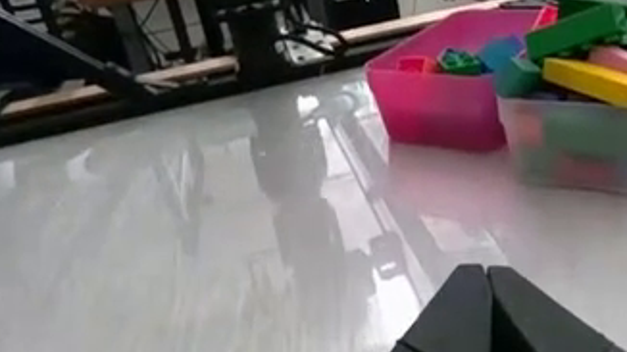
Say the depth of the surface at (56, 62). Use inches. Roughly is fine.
Approx. 30 in

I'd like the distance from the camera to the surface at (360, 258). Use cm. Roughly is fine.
Approx. 40 cm

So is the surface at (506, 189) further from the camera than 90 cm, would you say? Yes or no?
No

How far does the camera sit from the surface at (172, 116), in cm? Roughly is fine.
Approx. 73 cm

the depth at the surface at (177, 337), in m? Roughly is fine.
Approx. 0.37 m

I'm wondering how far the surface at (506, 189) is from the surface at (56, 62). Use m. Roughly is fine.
Approx. 0.55 m

